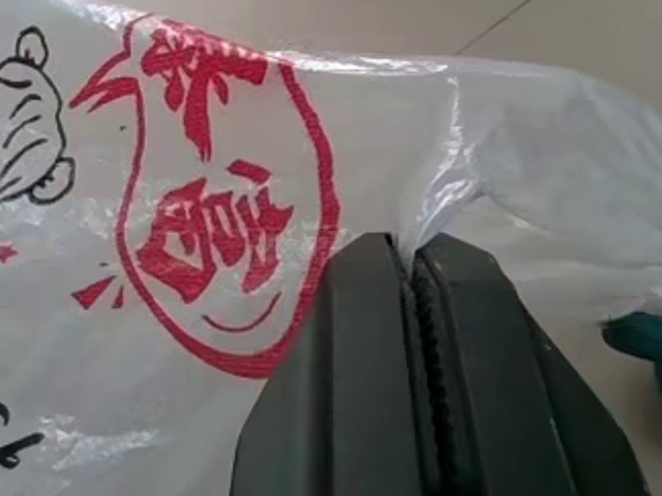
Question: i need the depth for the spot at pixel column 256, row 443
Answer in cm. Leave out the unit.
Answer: 6.7

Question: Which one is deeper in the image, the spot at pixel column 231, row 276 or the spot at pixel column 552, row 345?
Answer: spot at pixel column 231, row 276

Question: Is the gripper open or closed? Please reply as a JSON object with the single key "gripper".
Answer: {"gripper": "closed"}

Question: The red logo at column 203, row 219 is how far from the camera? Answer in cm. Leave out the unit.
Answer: 13.7

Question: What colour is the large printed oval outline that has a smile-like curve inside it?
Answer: Red

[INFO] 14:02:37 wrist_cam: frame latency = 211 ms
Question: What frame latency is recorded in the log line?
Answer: 211 ms

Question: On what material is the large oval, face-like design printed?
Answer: On translucent plastic

